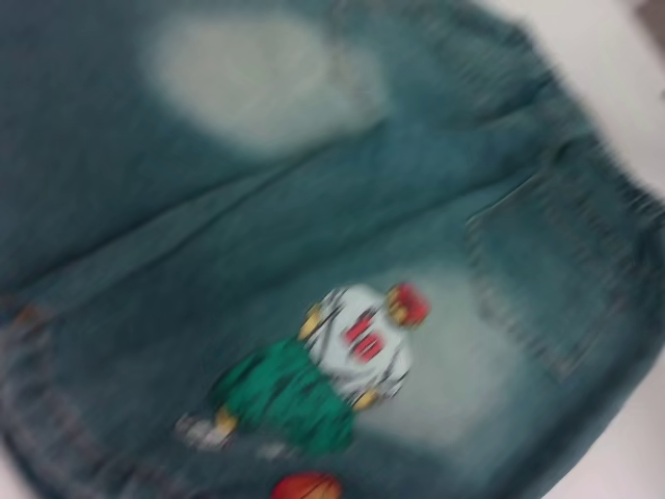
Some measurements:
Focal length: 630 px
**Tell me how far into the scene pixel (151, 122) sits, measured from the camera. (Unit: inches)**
11.8 inches

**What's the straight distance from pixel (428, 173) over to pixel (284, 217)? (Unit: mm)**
126 millimeters

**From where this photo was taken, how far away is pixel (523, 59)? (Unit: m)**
0.537 meters

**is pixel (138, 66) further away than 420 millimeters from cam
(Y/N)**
N

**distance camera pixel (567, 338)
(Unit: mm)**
413 millimeters

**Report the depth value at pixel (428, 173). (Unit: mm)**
401 millimeters

